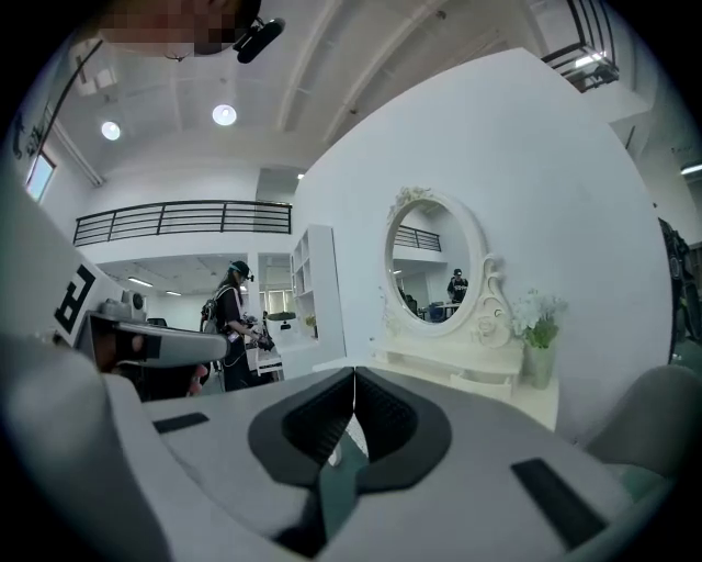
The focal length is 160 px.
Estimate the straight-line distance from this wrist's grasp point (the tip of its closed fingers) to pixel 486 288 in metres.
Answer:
0.585

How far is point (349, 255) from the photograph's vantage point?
1280 mm

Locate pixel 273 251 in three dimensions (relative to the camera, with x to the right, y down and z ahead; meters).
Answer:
(-1.495, -0.540, 2.871)

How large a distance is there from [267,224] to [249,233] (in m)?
0.404

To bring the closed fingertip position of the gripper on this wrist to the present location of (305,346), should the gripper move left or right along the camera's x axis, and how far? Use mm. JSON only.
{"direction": "left", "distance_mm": 416}

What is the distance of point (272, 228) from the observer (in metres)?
3.058

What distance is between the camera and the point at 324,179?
1.782m

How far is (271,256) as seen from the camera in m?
2.971

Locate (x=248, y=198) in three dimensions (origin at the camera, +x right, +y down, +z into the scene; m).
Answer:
(-2.287, -1.791, 3.010)

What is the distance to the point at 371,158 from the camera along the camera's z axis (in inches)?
40.68

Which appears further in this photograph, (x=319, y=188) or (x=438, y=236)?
(x=319, y=188)

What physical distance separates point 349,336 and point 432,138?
1.407 meters

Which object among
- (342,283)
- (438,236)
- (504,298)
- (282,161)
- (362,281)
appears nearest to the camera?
(504,298)

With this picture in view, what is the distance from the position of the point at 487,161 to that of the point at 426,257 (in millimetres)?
481

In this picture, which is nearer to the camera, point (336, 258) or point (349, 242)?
point (349, 242)

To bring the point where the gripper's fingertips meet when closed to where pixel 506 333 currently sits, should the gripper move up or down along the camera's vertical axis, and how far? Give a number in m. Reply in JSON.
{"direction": "down", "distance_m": 0.115}

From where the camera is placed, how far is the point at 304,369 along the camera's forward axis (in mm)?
1274

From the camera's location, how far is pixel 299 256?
1.784 metres

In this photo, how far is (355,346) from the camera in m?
1.228

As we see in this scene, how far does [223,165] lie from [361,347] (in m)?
4.875

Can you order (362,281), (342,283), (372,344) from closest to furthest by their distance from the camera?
(372,344) < (362,281) < (342,283)

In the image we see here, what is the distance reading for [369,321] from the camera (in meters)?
1.073

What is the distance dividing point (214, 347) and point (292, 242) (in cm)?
323.3

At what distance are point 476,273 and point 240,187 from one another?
14.411 ft

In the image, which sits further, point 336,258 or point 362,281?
point 336,258

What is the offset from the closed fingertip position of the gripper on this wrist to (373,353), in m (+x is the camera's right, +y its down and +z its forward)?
(0.107, 0.331, 0.722)

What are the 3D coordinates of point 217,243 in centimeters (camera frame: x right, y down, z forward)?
(-246.5, -68.4, 246.1)
